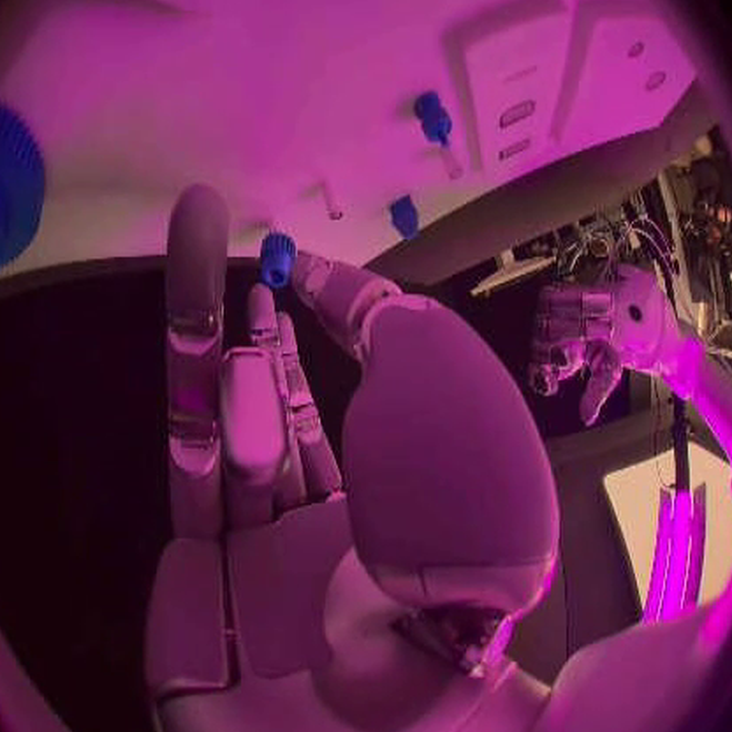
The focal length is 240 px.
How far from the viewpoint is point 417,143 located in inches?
4.28

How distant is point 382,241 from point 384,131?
0.137m

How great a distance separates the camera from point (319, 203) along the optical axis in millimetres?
132

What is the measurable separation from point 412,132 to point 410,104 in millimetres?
19

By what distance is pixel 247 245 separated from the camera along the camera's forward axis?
13.8cm

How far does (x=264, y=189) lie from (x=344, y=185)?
0.048 meters

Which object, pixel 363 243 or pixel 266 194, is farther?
pixel 363 243

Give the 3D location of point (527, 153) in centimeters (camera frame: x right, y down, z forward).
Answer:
(12.6, -12.8, 13.0)

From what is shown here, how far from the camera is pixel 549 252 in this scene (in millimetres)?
1094

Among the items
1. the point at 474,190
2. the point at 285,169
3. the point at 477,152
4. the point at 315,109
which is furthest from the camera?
the point at 474,190

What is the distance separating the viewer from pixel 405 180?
0.464 ft

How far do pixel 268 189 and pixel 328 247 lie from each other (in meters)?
0.096

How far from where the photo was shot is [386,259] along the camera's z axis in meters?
0.295

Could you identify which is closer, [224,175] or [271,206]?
[224,175]

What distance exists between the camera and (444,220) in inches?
9.21

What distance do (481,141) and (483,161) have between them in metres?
0.026

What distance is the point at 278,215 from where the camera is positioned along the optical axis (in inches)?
4.98

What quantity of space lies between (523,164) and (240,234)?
0.732 feet

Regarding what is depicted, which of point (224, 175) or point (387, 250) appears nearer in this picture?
point (224, 175)

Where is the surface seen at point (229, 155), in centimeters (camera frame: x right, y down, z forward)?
(-5.4, -6.9, 7.1)

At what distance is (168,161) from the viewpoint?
56 mm

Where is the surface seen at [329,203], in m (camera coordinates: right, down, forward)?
(-0.019, -0.072, 0.117)

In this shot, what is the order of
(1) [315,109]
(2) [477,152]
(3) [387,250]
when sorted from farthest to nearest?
1. (3) [387,250]
2. (2) [477,152]
3. (1) [315,109]
